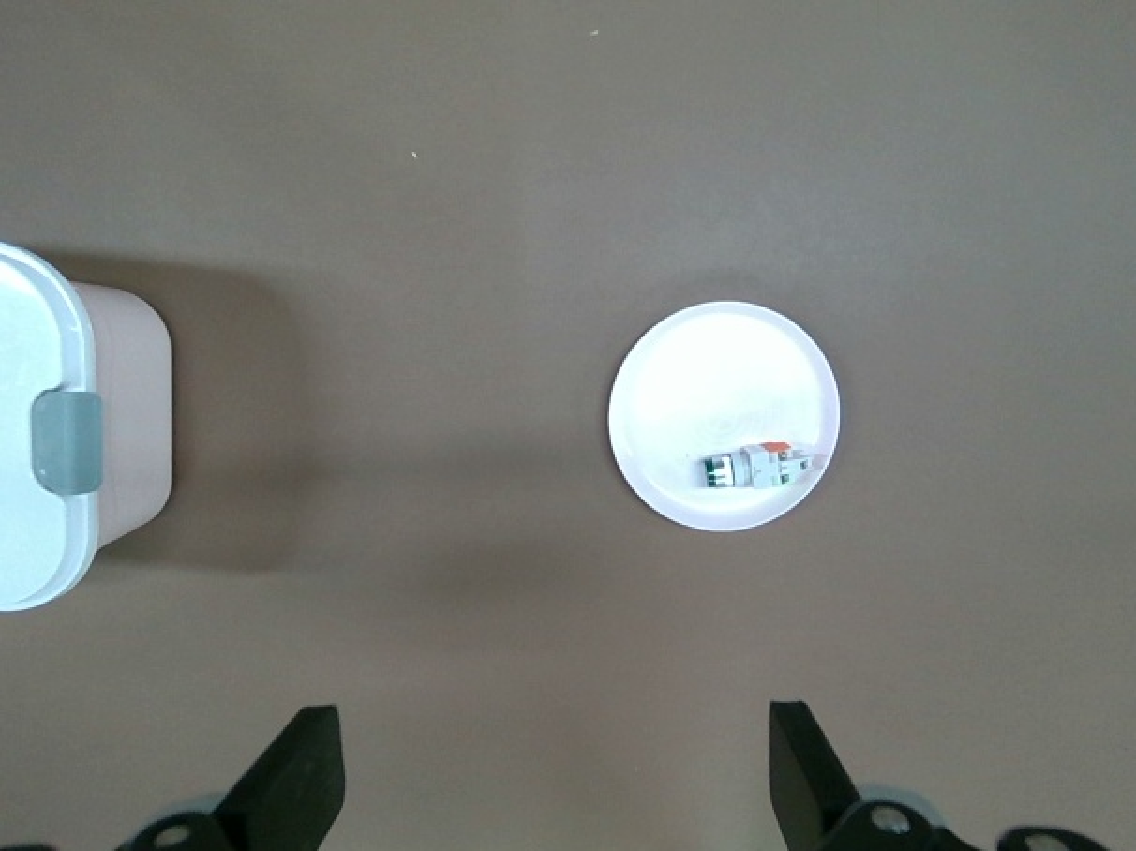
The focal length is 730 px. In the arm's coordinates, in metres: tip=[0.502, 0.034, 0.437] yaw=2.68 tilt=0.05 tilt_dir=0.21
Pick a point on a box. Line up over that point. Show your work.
Box: pixel (42, 450)
Going straight down, the gripper lands at: (607, 445)
Gap right in the image ≈ -0.345 m
Gap up in the image ≈ 0.025 m
Image right, in the arm's axes = (cos(yaw), sin(yaw)) = (cos(2.68), sin(2.68)) = (-0.895, 0.445)
Image up, in the arm's axes = (-sin(yaw), cos(yaw)) = (-0.445, -0.895)
Move = gap right · image right + gap up · image up = -0.345 · (-0.895, 0.445) + 0.025 · (-0.445, -0.895) = (0.298, -0.176) m
Goal = tip + move = (0.502, 0.034) + (0.298, -0.176) = (0.800, -0.142) m
Length of the move = √(0.298² + (-0.176)²) = 0.346 m
Lined up before the move (within 0.02 m)? 0.346 ≥ 0.02, so no
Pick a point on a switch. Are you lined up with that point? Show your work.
Switch: pixel (763, 465)
Going straight down, the gripper lands at: (607, 445)
Gap right in the image ≈ 0.123 m
Gap up in the image ≈ -0.013 m
Image right, in the arm's axes = (cos(yaw), sin(yaw)) = (cos(2.68), sin(2.68)) = (-0.895, 0.445)
Image up, in the arm's axes = (-sin(yaw), cos(yaw)) = (-0.445, -0.895)
Move = gap right · image right + gap up · image up = 0.123 · (-0.895, 0.445) + (-0.013) · (-0.445, -0.895) = (-0.104, 0.066) m
Goal = tip + move = (0.502, 0.034) + (-0.104, 0.066) = (0.398, 0.100) m
Length of the move = √((-0.104)² + 0.066²) = 0.123 m
Lined up (within 0.02 m)? 0.123 ≥ 0.02, so no
